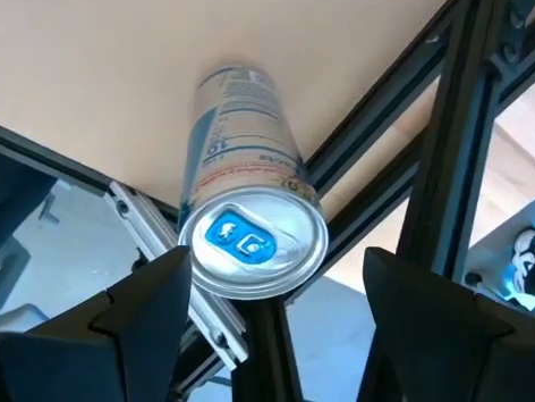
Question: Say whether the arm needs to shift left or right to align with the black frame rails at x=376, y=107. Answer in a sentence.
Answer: To bring the tool in line with the black frame rails at x=376, y=107, nudge it right.

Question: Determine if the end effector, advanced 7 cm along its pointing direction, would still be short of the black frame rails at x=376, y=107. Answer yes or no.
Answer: Yes

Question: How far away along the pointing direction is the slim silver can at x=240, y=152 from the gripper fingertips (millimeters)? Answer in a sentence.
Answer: In the gripper's forward direction, the gap from the tips to the slim silver can at x=240, y=152 measures 34 mm.

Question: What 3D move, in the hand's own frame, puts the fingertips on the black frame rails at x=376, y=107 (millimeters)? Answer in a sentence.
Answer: The hand-frame displacement from the fingertips to the black frame rails at x=376, y=107 is 68 mm to the right, 30 mm up and 134 mm forward.

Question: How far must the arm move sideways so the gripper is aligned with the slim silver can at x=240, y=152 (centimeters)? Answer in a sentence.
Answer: Centering the tool tip on the slim silver can at x=240, y=152 calls for a sideways translation of 1.3 cm to the left.

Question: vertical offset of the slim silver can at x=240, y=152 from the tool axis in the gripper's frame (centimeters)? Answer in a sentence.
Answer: For the arm to point straight at the slim silver can at x=240, y=152, its up/down shift in the end effector's frame is 2.5 cm up.

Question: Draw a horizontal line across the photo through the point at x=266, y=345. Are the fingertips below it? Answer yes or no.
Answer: No.

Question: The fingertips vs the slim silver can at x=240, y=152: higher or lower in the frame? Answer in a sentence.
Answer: In the frame, the fingertips appear lower than the slim silver can at x=240, y=152.

